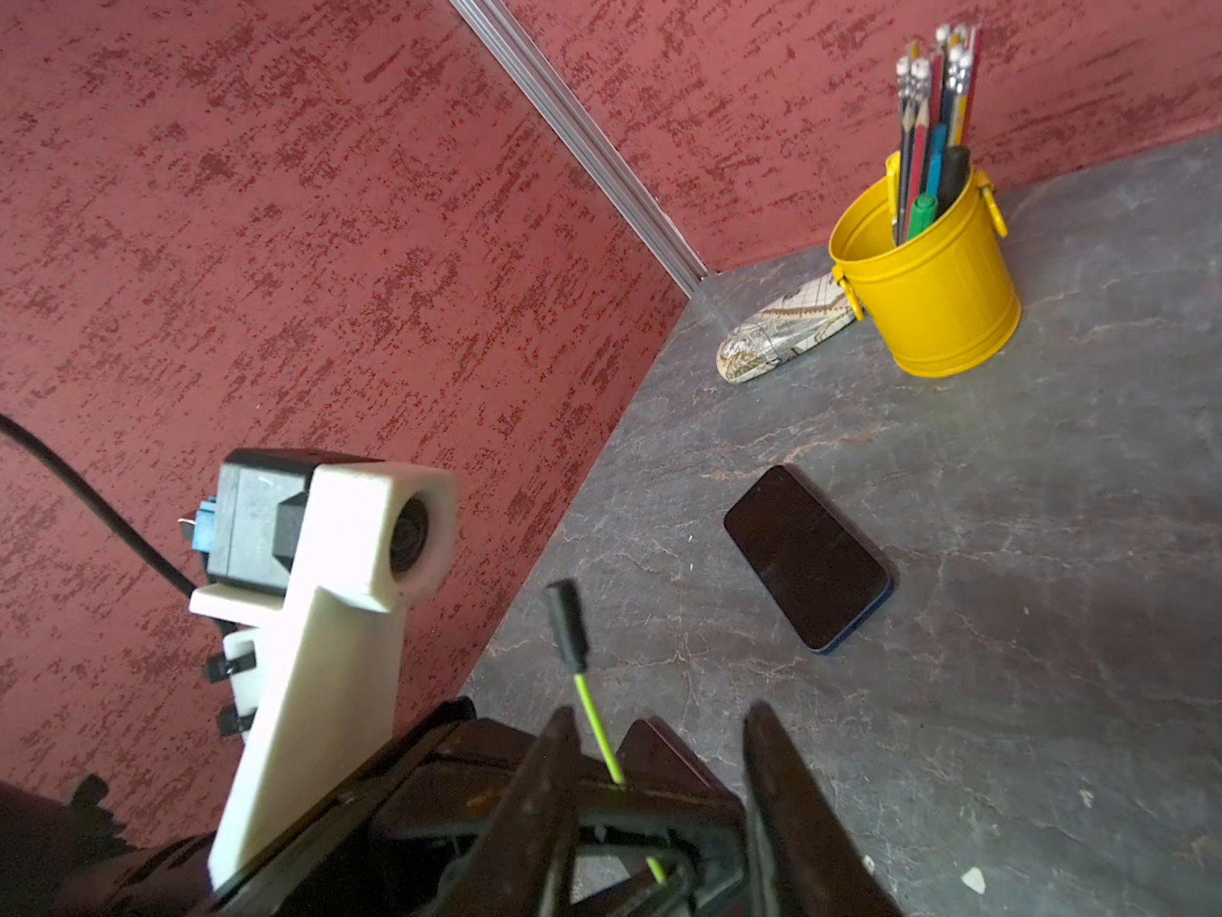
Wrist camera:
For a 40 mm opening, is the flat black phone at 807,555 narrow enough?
no

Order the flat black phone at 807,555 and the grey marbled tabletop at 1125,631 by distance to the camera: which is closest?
the grey marbled tabletop

